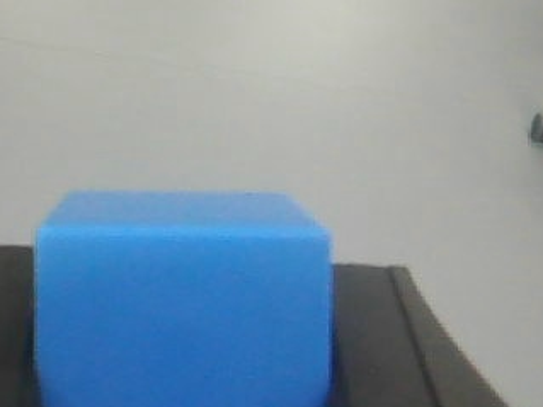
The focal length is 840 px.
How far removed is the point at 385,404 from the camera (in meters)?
0.11

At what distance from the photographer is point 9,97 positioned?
1.47 m

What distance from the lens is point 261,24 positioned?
172.5 centimetres

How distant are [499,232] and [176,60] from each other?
65.2 cm

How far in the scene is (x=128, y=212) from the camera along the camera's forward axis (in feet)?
0.38

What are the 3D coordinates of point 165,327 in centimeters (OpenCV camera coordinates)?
(-1.4, 1.7, 11.5)

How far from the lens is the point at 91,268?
0.11m

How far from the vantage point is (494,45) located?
178.8cm

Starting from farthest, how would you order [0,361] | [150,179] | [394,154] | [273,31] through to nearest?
[273,31] → [394,154] → [150,179] → [0,361]

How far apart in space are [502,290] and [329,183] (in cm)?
31.2

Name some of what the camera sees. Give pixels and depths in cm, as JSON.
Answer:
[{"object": "blue block", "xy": [184, 353], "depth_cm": 11.7}]

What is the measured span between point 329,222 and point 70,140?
45.7 cm

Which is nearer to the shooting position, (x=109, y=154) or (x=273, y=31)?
(x=109, y=154)

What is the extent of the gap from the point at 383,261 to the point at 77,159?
52.4 centimetres

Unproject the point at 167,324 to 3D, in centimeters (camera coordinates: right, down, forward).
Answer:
(-1.4, 1.6, 11.4)

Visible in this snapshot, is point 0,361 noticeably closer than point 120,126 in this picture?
Yes

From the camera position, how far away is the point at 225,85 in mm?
1580

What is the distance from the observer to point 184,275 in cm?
11.3
